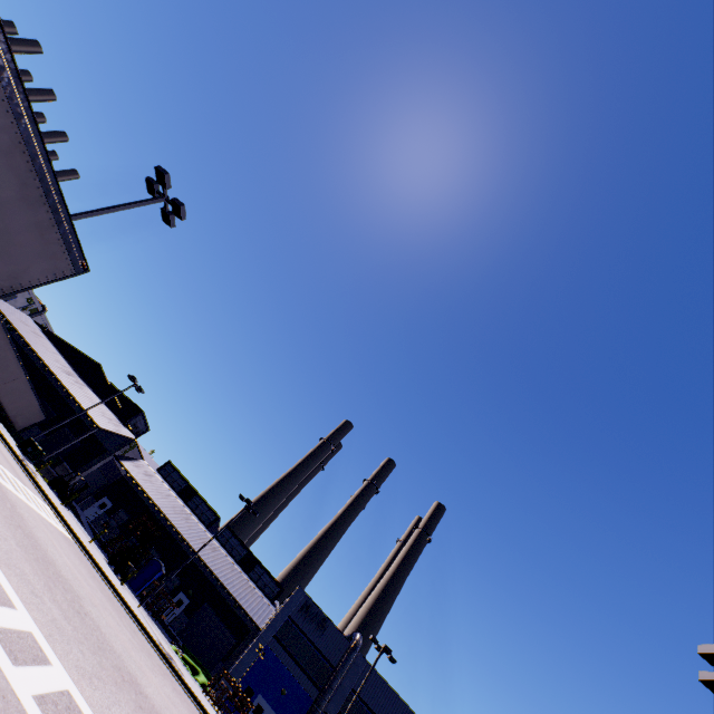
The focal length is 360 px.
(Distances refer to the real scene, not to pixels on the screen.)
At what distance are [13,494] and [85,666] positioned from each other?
1116cm

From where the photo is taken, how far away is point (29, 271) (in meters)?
5.70

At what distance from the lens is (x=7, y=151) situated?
4.66 m

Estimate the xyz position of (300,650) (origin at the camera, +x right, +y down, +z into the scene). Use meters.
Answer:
(-5.11, 26.68, 32.41)

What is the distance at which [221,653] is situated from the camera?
3638 centimetres

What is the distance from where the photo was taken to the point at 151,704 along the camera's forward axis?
38.6 ft

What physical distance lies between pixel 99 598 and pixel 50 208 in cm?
1925

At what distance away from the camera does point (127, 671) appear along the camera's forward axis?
12.1 m

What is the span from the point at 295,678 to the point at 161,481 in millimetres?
26183

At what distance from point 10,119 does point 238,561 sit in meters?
49.7

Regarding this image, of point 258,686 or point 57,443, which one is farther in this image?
point 57,443

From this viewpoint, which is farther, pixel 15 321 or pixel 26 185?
pixel 15 321

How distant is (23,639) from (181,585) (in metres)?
39.4

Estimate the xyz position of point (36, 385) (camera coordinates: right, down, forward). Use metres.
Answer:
(-37.62, 3.34, 41.88)

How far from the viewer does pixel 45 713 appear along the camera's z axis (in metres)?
5.69

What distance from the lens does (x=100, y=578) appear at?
855 inches

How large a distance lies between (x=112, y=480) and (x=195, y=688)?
94.4ft

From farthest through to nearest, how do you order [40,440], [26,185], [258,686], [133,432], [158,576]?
1. [133,432]
2. [40,440]
3. [158,576]
4. [258,686]
5. [26,185]

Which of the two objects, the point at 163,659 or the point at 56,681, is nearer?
the point at 56,681

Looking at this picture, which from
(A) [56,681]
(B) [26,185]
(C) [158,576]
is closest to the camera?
(B) [26,185]

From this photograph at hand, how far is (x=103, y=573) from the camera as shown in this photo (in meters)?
22.3

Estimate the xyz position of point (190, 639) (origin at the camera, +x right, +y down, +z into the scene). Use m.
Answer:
(-16.98, 28.79, 36.34)

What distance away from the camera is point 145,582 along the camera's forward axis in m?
33.7
